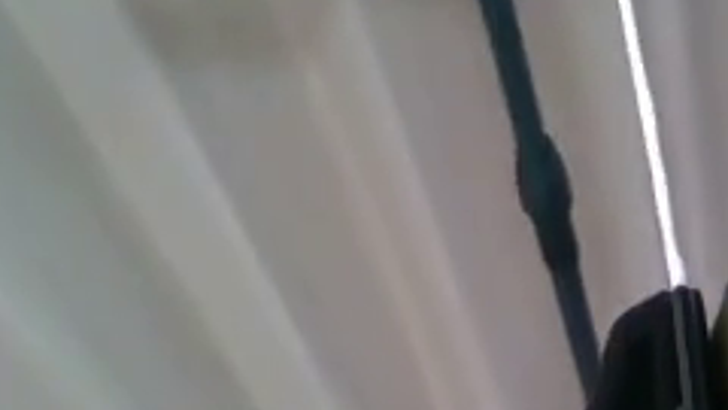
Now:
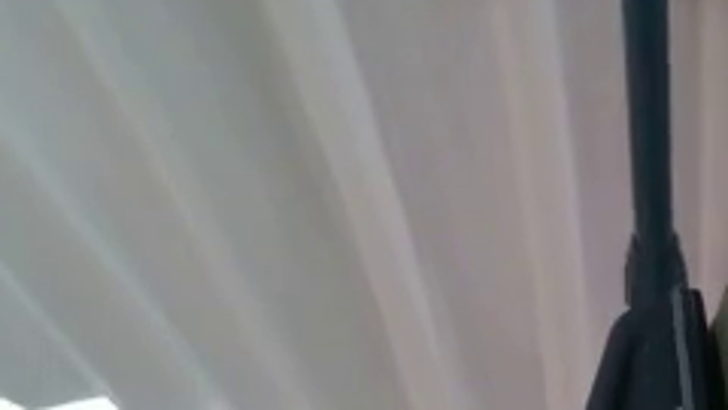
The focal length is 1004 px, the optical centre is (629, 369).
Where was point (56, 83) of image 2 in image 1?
out of view
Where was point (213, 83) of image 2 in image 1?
[69, 228]
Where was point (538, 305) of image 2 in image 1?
[420, 353]
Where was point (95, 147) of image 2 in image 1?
out of view
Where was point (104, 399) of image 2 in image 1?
out of view
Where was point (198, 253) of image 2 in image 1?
out of view
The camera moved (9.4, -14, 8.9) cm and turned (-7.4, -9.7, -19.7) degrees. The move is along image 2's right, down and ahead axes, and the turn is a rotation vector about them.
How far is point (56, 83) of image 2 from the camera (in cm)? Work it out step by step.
Match in image 1: out of view, so can't triangulate
Depth by eye ~ 89.7 cm
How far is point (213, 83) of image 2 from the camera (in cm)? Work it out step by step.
Match in image 1: (69, 228)
Lens distortion: small
Without the rotation = (69, 228) rotated by (7.4, 9.7, 19.7) degrees = (352, -39)
Shift in x = 352 - 213 = 139 px
Pixels from centre = 352 - 629 = -277 px
Depth = (focal length * move right - pixels from centre * move ahead) / shift = (1004 * 9.4 - (-277) * 8.9) / 139 = (9437.6 - (-2465.3)) / 139 = 11902.9 / 139 = 85.6 cm
